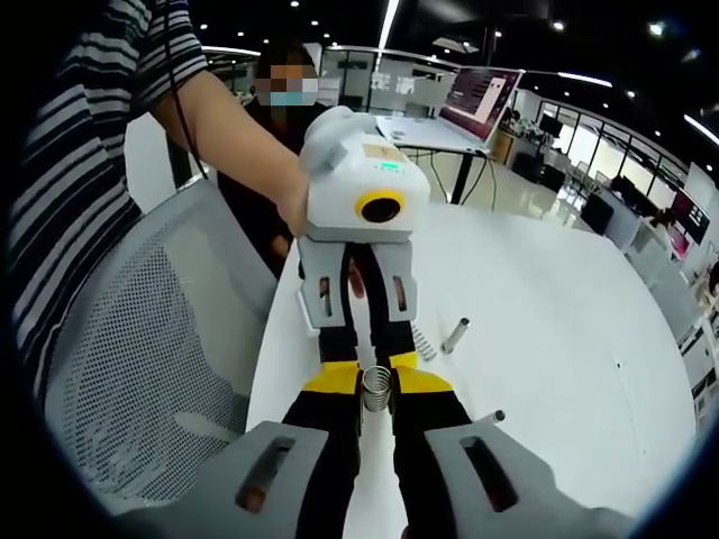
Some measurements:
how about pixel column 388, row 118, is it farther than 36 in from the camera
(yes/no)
no
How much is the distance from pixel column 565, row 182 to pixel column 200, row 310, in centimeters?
580.4 cm
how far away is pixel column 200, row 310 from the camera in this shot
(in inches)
I'd say 7.5 in.
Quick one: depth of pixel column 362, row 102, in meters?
Roughly 4.496 m.
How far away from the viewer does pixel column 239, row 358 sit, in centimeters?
I'd estimate 22.7 cm.
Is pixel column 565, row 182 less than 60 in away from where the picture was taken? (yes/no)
no
